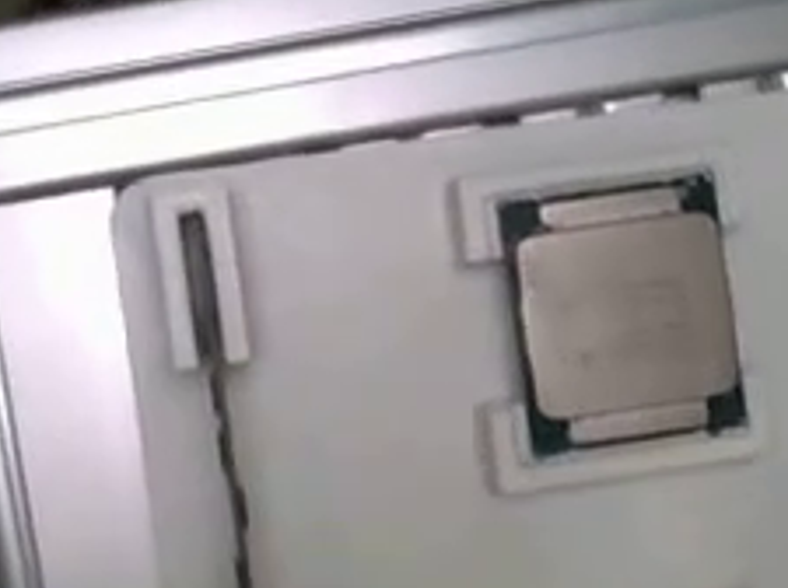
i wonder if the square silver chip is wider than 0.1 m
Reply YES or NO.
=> NO
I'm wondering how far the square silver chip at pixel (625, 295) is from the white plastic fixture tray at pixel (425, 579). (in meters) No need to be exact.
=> Between the white plastic fixture tray at pixel (425, 579) and the square silver chip at pixel (625, 295), the distance is 0.07 m.
